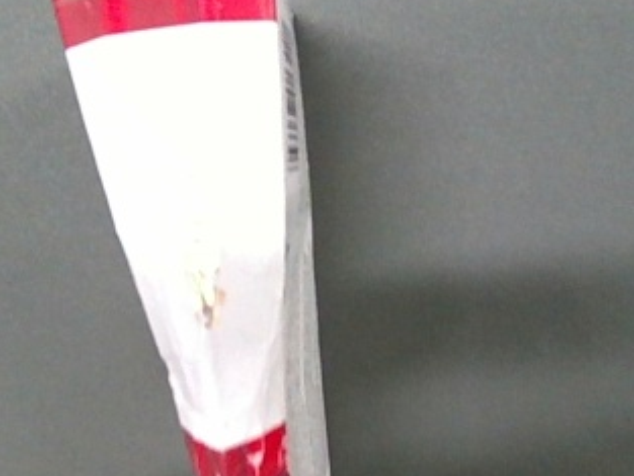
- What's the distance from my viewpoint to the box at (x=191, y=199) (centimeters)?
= 13.4
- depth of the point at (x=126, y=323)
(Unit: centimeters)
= 25.0
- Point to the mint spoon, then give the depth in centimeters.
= Mint spoon not visible
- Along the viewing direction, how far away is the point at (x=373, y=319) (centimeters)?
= 24.6
